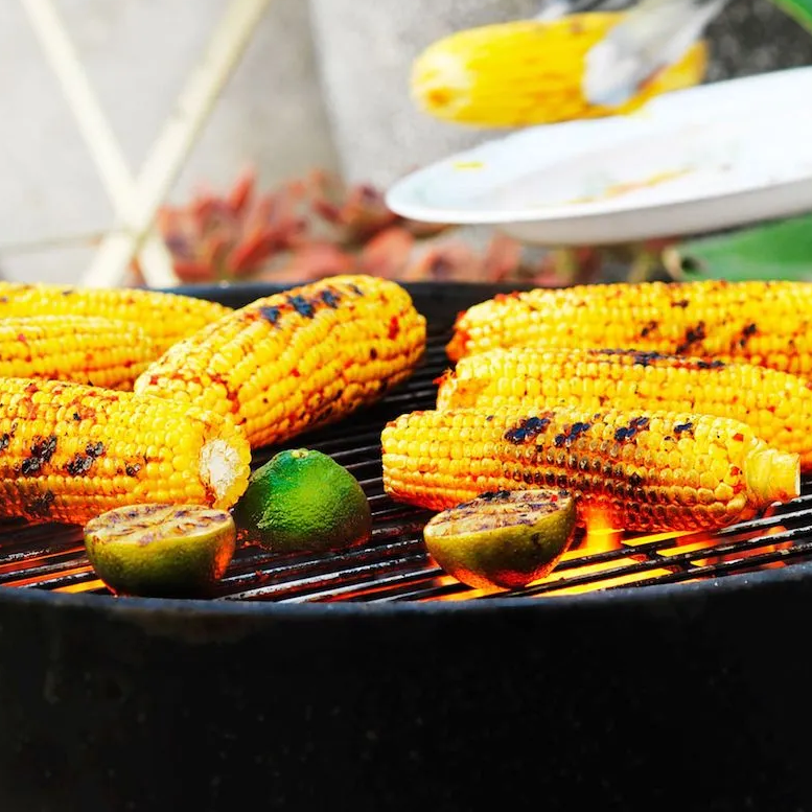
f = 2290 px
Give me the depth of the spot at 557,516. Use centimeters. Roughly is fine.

Estimated at 75 centimeters.

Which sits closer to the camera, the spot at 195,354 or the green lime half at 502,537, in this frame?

The green lime half at 502,537, by the look of it.

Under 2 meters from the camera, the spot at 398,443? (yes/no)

Yes.

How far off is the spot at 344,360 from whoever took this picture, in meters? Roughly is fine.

It's about 0.93 meters away.

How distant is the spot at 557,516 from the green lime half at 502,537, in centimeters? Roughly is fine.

Estimated: 2 centimeters.

